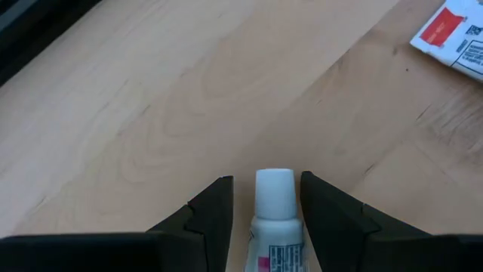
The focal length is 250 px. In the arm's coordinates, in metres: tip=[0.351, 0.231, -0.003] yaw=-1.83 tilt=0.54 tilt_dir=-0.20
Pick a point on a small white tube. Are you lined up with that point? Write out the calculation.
Small white tube: at (275, 245)
Spot straight below the gripper: (265, 181)
Offset right in the image ≈ 0.002 m
Offset up in the image ≈ -0.023 m
Image right, in the arm's axes = (cos(yaw), sin(yaw)) = (cos(-1.83), sin(-1.83)) = (-0.256, -0.967)
Image up, in the arm's axes = (-sin(yaw), cos(yaw)) = (0.967, -0.256)
Move = offset right * image right + offset up * image up = 0.002 * (-0.256, -0.967) + (-0.023) * (0.967, -0.256) = (-0.023, 0.004) m
New position = tip + move = (0.351, 0.231) + (-0.023, 0.004) = (0.328, 0.235) m
Length of the move = sqrt((-0.023)^2 + 0.004^2) = 0.023 m
Lined up (within 0.02 m)? 0.023 >= 0.02, so no
